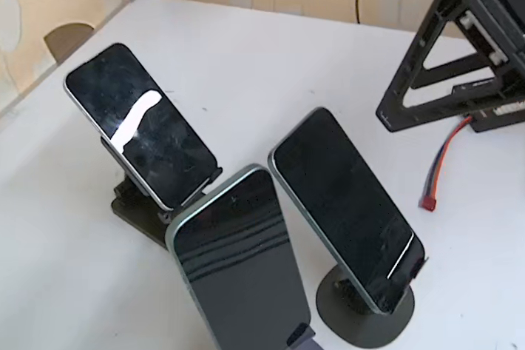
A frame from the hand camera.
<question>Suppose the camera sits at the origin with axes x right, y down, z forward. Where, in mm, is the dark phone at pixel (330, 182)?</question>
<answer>(40, 14, 366)</answer>
